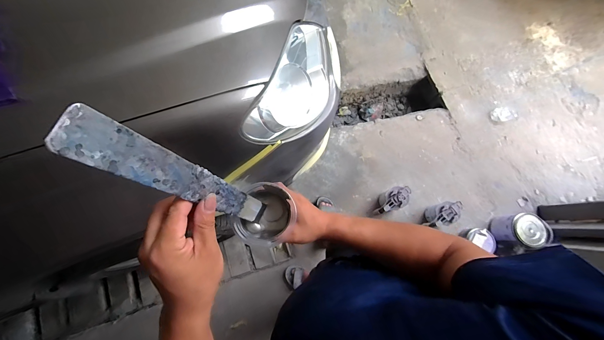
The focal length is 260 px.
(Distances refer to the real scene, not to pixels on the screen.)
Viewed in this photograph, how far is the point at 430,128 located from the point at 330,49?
92.0 cm

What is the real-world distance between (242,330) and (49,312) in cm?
94.5

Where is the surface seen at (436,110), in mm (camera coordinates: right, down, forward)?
(790, -350, 1511)

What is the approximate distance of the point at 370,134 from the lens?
57.59 inches

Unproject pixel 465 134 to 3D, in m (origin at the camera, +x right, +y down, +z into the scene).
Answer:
(0.936, -0.203, 1.467)

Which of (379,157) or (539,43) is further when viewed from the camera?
(539,43)

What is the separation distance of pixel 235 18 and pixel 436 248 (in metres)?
1.011

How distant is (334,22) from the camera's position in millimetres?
1626

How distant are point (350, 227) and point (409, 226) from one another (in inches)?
3.65

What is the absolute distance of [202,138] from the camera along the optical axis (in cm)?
89.9

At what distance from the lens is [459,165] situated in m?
1.420

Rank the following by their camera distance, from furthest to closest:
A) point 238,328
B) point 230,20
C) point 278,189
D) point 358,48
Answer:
point 358,48, point 238,328, point 230,20, point 278,189

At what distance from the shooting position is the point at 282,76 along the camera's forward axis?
2.485 ft

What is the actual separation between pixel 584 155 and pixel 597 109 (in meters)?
0.406

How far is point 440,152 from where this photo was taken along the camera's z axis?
1434 mm

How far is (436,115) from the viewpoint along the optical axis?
149.0cm

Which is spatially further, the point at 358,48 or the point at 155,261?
the point at 358,48

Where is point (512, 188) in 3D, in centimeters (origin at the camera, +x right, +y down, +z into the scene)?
(118.0, 10.1, 143.7)

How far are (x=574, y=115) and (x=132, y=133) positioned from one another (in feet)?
8.135

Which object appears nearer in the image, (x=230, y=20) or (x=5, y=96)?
(x=5, y=96)

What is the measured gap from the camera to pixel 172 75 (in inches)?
34.45

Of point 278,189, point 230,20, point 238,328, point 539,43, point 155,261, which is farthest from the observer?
point 539,43

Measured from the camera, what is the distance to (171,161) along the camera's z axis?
21.4 cm
